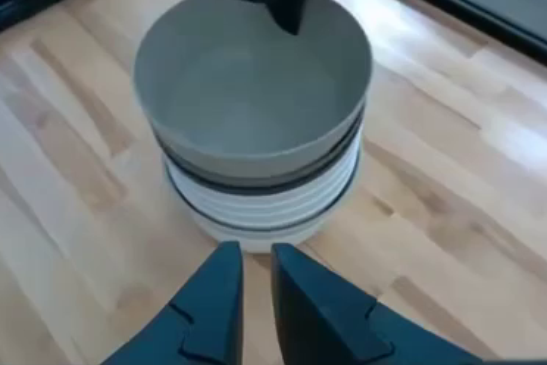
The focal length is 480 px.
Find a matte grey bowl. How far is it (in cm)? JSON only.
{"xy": [250, 91], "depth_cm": 38.8}
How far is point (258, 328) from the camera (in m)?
0.401
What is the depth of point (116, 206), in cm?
47.7
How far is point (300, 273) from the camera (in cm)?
8.9
